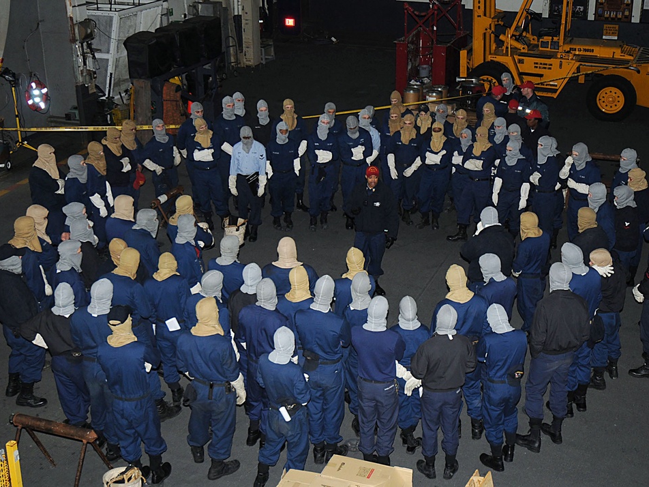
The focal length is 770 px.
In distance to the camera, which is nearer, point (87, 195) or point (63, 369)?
point (63, 369)

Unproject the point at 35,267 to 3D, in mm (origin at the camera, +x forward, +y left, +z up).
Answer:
(8425, 3172, -258)

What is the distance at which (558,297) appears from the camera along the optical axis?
711cm

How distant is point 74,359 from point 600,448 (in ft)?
16.8

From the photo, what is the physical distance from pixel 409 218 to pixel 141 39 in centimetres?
654

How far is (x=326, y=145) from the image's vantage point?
1160 cm

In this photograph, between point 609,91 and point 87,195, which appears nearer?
point 87,195

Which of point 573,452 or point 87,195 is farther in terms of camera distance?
point 87,195

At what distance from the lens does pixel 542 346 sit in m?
7.17

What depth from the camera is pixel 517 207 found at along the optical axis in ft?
36.7

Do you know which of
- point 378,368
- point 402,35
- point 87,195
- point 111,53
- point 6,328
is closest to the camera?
point 378,368

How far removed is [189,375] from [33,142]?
1059 centimetres

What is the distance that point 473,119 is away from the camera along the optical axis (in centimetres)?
1549

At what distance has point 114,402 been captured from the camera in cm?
682

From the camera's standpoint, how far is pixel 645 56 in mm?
16507

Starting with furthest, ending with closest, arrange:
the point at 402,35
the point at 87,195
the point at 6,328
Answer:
1. the point at 402,35
2. the point at 87,195
3. the point at 6,328

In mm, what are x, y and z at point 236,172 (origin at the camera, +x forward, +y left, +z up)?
(11341, 1294, 1042)

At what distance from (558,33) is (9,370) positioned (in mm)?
13931

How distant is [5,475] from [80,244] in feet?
10.1

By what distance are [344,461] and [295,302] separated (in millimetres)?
1892

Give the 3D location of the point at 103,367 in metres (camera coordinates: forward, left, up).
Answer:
(6.65, 1.91, -1.08)

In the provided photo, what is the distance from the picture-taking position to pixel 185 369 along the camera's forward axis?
6926 mm

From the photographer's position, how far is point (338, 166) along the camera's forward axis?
12.0m
